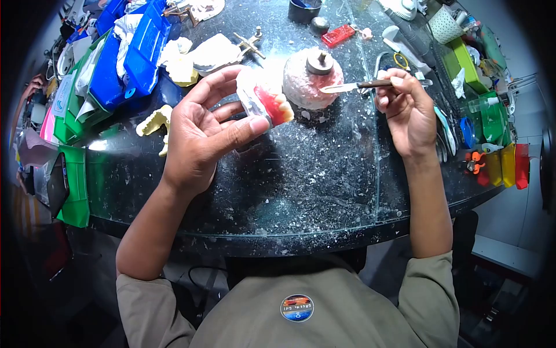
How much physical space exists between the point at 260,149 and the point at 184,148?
4.18 inches

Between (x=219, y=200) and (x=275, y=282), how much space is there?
180mm

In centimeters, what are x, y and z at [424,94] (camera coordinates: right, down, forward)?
(15.2, -8.2, 13.4)

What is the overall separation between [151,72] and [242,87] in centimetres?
20.2

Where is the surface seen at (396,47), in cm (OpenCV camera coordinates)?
(21.9, -23.8, 23.0)

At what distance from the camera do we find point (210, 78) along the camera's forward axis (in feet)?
0.484

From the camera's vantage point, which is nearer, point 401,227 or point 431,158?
point 431,158

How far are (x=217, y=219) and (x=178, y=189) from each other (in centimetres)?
9.1

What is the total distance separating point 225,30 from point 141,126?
201 mm

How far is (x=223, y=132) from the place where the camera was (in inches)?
5.19

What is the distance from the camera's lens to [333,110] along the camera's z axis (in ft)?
0.752

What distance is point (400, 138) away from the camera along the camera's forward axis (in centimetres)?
19.3

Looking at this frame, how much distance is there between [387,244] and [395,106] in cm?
123.7

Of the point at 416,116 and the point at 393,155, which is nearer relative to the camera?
the point at 416,116

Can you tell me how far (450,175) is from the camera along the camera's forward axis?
0.252 metres

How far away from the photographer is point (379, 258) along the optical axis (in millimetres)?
1087

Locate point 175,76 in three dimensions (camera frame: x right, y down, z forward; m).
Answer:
(-0.151, -0.131, 0.191)

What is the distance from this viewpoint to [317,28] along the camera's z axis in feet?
0.686

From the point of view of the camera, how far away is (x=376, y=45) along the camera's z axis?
9.31 inches

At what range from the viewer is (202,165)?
132mm
